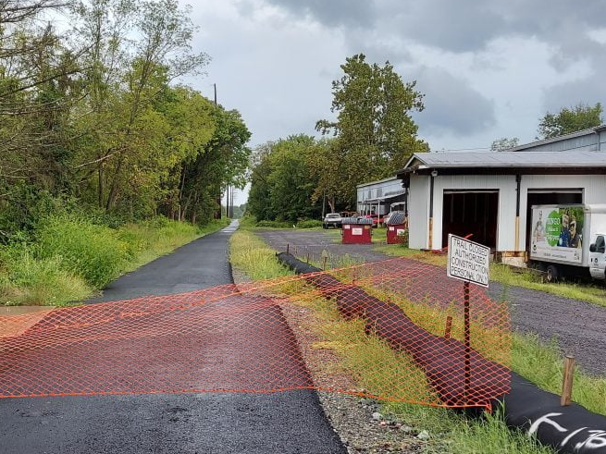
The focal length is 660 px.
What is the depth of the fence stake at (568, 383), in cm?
458.2
